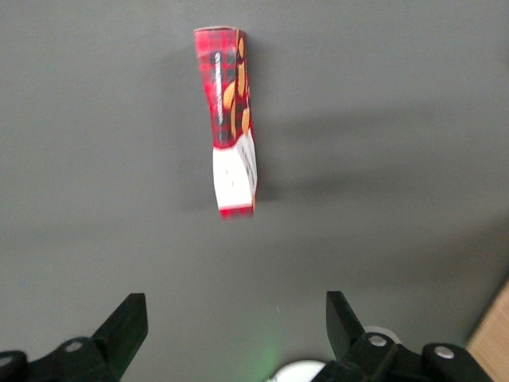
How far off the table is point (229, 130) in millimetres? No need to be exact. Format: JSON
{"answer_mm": 99}
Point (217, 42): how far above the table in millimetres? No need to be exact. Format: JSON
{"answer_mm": 100}
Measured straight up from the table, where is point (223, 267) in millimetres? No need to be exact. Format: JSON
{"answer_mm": 0}
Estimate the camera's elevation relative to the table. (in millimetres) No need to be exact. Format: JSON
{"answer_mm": 434}
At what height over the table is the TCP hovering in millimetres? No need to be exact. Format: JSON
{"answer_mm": 305}
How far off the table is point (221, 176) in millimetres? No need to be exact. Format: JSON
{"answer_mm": 102}
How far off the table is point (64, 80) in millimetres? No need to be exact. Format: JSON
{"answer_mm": 0}
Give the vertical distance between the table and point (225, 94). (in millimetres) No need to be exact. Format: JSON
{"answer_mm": 100}
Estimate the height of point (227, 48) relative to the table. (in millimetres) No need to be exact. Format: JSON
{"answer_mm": 98}
